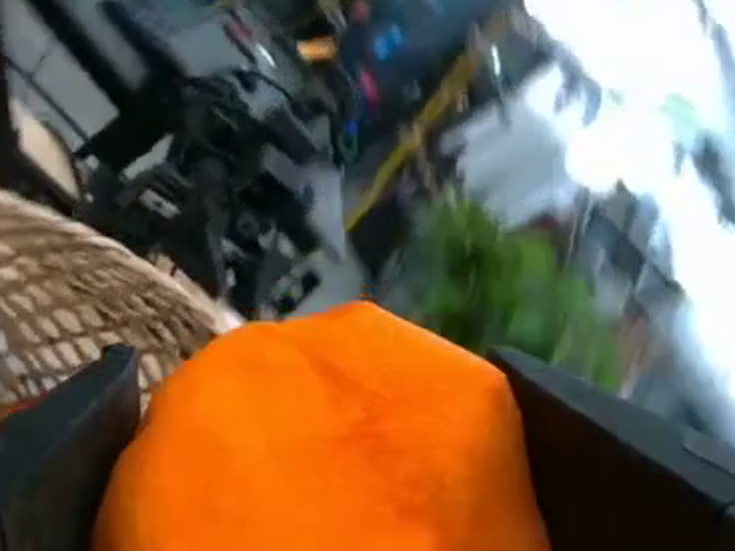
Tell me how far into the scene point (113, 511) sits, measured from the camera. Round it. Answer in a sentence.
It's 8 centimetres away.
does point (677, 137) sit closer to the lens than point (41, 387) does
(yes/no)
No
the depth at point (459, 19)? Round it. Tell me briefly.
97 centimetres.
